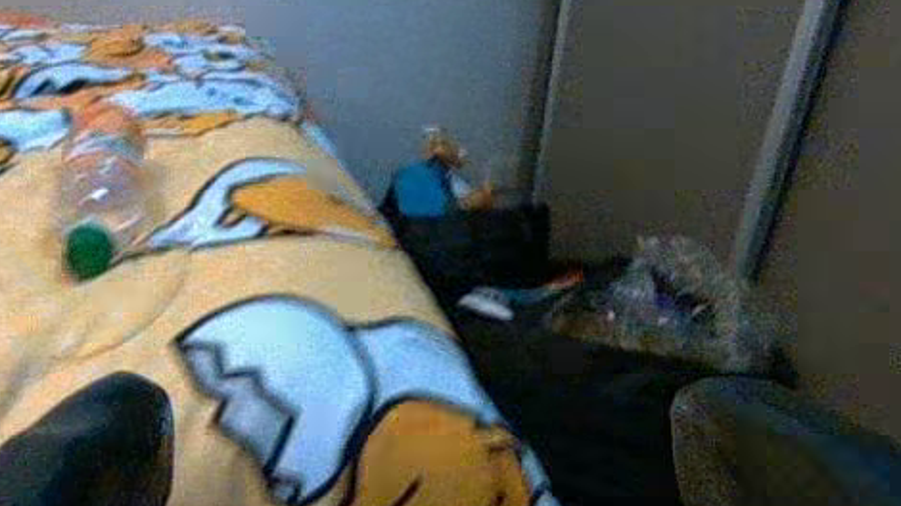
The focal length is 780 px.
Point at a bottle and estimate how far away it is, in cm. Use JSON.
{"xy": [102, 188], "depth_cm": 49.4}
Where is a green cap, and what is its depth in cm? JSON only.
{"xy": [89, 246], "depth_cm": 44.0}
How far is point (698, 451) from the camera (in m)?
0.098
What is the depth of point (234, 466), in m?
0.378
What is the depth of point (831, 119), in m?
0.947
